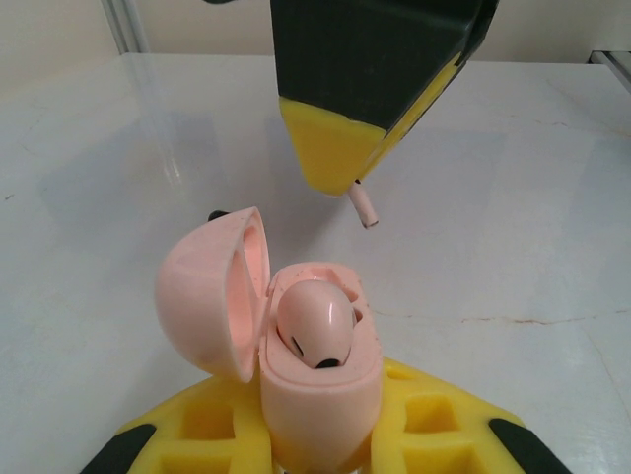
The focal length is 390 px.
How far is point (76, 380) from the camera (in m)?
0.167
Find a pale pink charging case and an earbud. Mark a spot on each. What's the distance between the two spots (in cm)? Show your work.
Pale pink charging case: at (218, 298), depth ~ 5.5 cm
Earbud: at (316, 315), depth ~ 6.0 cm
Gap across the image ~ 1.4 cm
Depth gap = 6.0 - 5.5 = 0.5 cm
Distance = sqrt(gap across the image**2 + depth gap**2) = sqrt(1.4**2 + 0.5**2) = 1.5 cm
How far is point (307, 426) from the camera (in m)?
0.057
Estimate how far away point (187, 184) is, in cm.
29.4
